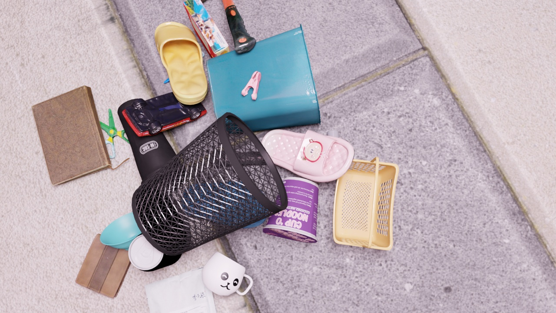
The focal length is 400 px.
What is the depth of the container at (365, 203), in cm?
85.4
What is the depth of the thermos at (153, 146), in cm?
92.3
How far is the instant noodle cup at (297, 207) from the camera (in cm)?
89.3
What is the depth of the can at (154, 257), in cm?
85.6
